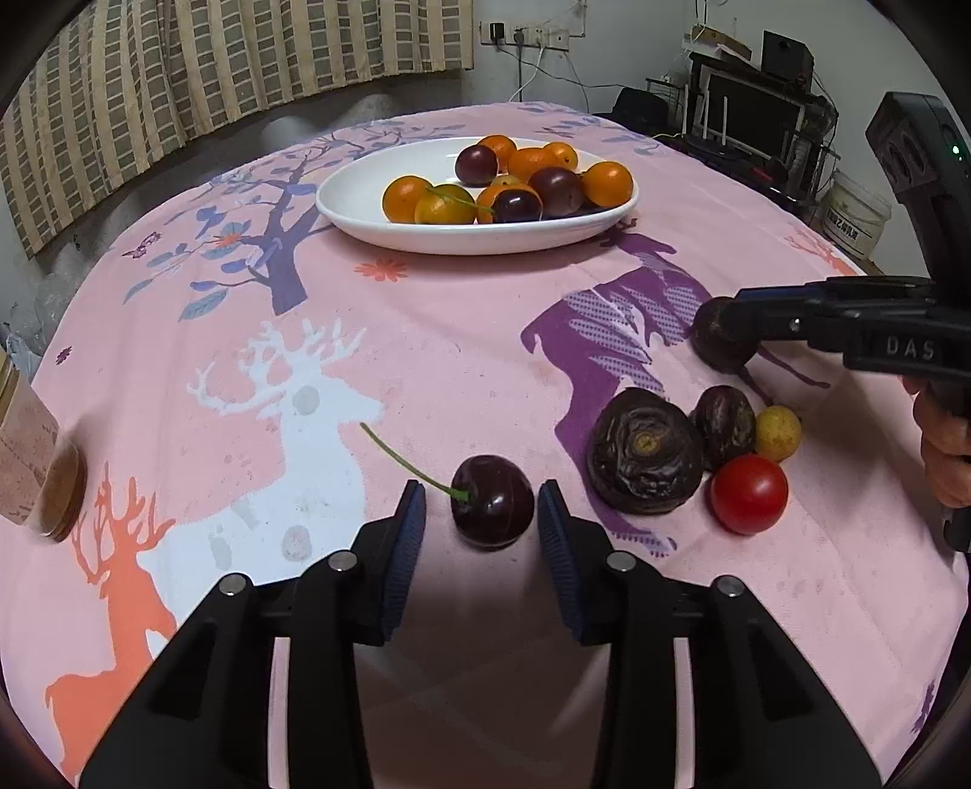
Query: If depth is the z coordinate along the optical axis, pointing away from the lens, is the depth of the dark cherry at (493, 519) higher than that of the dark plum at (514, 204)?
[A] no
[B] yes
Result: [A] no
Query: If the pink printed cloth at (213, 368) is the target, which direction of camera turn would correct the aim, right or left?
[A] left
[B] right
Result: [A] left
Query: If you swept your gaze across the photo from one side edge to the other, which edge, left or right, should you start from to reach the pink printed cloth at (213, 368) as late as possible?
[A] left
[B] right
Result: [B] right
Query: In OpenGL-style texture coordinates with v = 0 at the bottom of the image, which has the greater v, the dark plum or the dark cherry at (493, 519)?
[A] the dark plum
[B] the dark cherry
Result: [A] the dark plum
